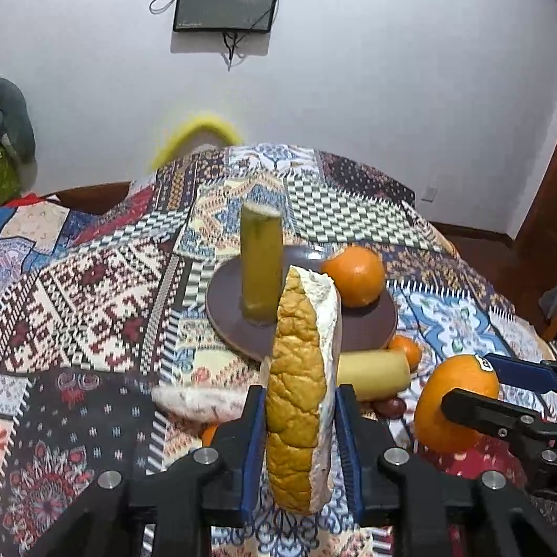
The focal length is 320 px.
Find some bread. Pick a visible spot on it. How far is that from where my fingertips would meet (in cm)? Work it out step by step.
Where the fingertips would meet: pixel (303, 397), depth ≈ 13.1 cm
Bread: pixel (300, 390), depth ≈ 10.5 cm
Ahead = object depth - fingertip depth = 10.5 - 13.1 = -2.6 cm
Right of the fingertips ≈ -0.1 cm
Down from the fingertips ≈ -0.9 cm
Straight-line distance = √(ahead² + right² + down²) = √((-2.6)² + (-0.1)² + (-0.9)²) = 2.8 cm
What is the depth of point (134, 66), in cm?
92.2
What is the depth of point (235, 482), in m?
0.072
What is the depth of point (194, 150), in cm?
126.5
